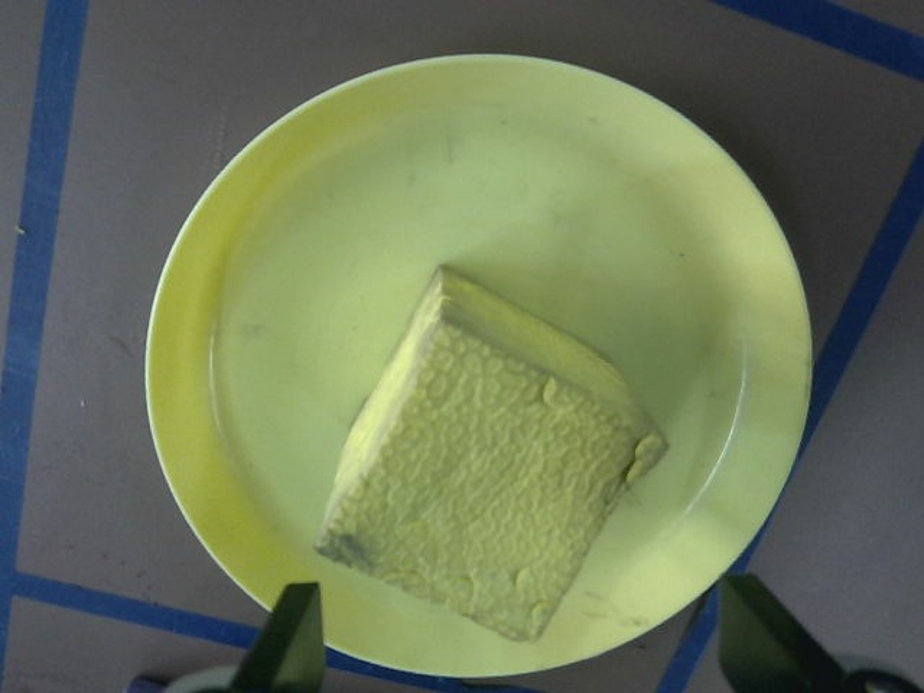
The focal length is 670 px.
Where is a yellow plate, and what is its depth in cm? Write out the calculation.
Position in the image: (540, 176)
Endpoints: (147, 365), (809, 365)
Apparent span = 809 - 147 = 662 px
Actual span ≈ 18.5 cm
Depth = focal length × actual span / apparent span = 670 × 18.5 / 662 = 18.7 cm
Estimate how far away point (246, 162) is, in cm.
16.9
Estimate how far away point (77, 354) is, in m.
0.199
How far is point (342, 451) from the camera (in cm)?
20.7
